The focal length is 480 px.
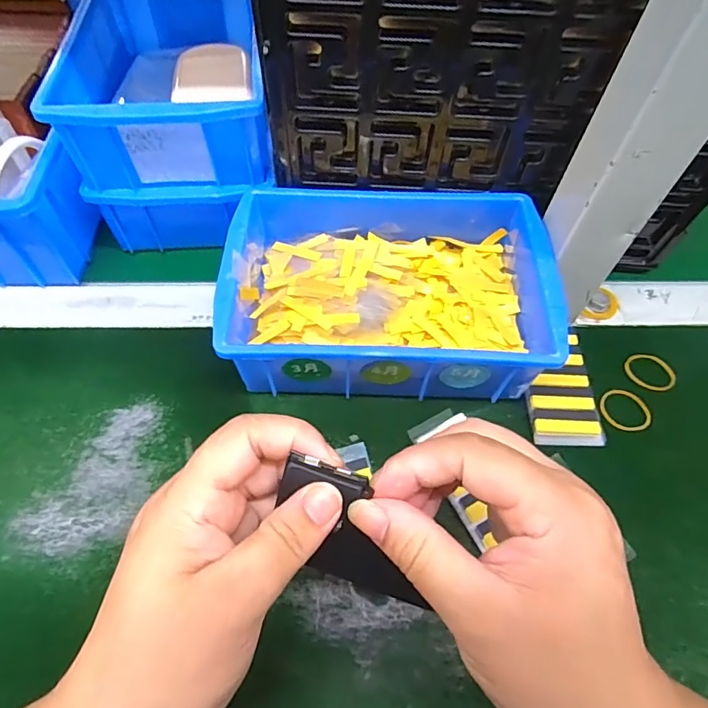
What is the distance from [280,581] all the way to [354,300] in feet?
0.626

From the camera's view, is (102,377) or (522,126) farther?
(102,377)

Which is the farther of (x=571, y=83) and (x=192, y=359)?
(x=192, y=359)

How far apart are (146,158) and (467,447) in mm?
277

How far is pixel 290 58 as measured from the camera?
0.839ft

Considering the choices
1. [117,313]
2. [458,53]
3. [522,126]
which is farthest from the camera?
[117,313]

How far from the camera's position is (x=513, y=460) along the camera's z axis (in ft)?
0.511

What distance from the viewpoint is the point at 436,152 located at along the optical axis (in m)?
0.302

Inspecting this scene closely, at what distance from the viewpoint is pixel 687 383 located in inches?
12.67

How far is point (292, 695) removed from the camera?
227 millimetres

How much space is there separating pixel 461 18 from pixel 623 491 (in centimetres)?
27.0

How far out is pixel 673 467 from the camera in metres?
0.295

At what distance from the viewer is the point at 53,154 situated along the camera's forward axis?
0.308 metres

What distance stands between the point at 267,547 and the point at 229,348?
0.419 feet

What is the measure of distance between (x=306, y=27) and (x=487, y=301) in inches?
7.36

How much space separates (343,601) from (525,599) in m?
0.133

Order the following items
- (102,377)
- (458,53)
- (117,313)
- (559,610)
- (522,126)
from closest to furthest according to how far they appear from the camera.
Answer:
(559,610)
(458,53)
(522,126)
(102,377)
(117,313)

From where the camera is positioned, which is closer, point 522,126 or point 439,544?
point 439,544

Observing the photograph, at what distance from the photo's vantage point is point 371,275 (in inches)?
13.04

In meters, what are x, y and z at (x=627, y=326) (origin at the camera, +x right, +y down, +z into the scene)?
(0.202, -0.020, 0.352)

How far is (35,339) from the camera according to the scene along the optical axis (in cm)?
33.0

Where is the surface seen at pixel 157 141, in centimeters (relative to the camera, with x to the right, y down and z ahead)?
(-12.4, -13.4, 30.2)

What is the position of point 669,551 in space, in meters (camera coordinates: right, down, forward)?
(0.173, 0.109, 0.262)
